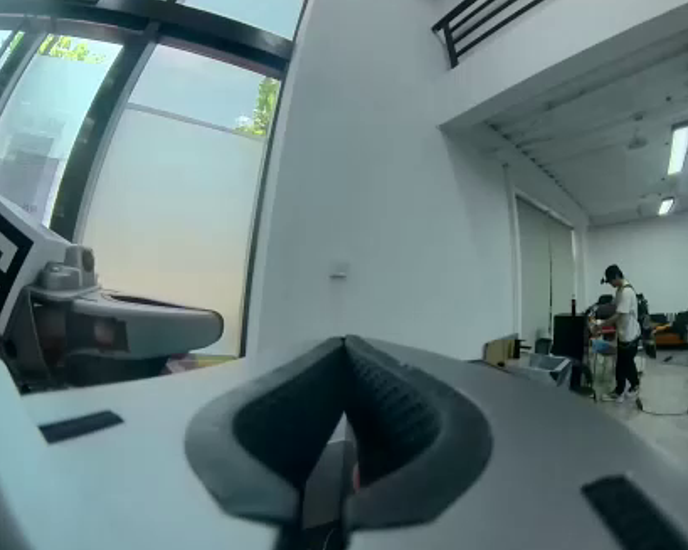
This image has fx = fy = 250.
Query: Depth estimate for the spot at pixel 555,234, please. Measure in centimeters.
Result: The spot at pixel 555,234 appears at a camera distance of 342.8 cm.
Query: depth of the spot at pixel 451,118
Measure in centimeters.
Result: The estimated depth of the spot at pixel 451,118 from the camera is 153.4 cm.
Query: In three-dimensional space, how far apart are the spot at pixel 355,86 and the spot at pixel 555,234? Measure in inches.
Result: The real-world distance between the spot at pixel 355,86 and the spot at pixel 555,234 is approximately 161.6 in.
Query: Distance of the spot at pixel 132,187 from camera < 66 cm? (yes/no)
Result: no
